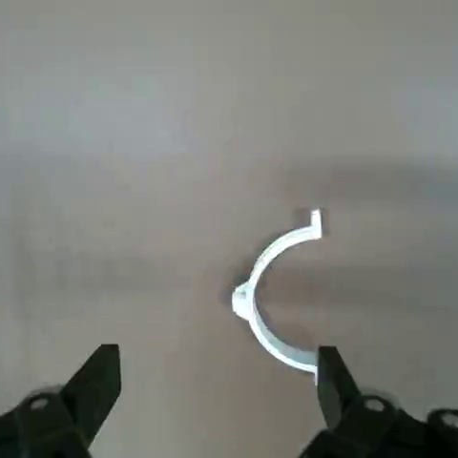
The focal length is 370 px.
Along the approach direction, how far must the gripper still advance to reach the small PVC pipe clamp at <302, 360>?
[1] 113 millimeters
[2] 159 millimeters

[2] 159 millimeters

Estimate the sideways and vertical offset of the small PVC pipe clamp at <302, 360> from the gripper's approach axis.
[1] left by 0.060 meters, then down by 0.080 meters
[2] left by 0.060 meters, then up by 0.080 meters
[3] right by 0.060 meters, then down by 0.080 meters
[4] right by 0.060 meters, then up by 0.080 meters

[3] right by 0.060 meters, then down by 0.080 meters

